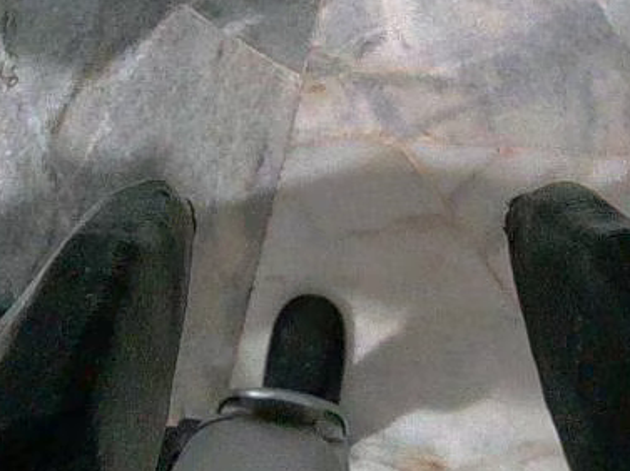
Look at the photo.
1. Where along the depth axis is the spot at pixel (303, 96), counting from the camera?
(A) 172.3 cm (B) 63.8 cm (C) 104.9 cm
B
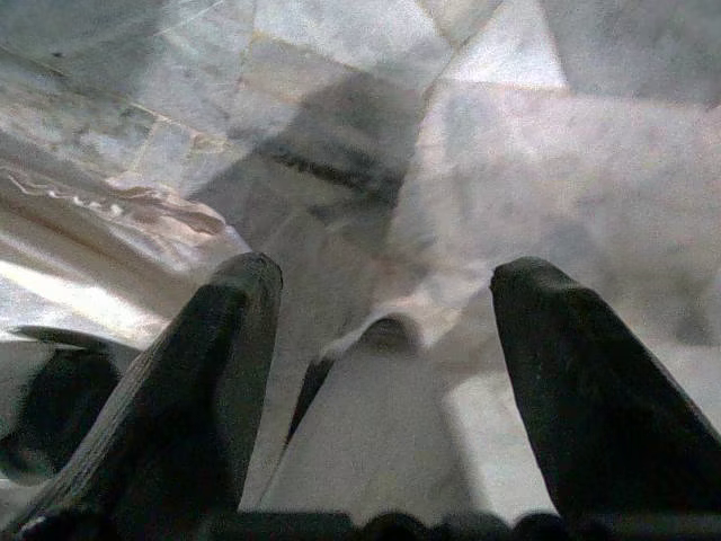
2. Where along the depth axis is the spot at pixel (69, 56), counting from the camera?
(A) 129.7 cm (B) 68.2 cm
B
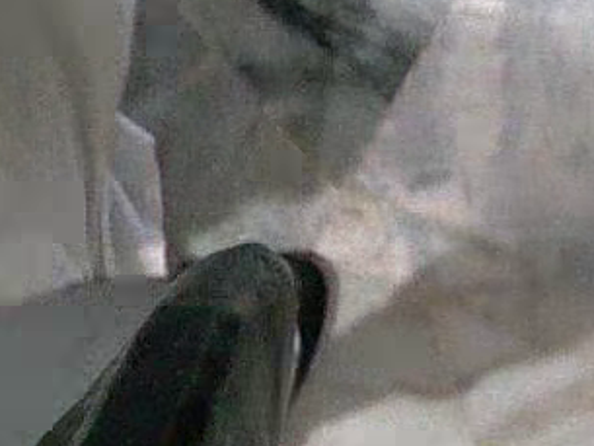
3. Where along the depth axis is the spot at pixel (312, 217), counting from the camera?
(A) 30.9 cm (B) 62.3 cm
B
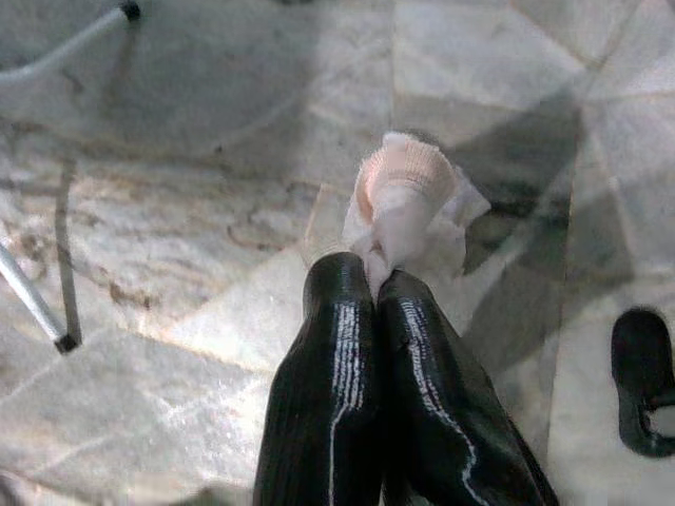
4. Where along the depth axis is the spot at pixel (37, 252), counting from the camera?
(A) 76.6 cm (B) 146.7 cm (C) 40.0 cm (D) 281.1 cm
A
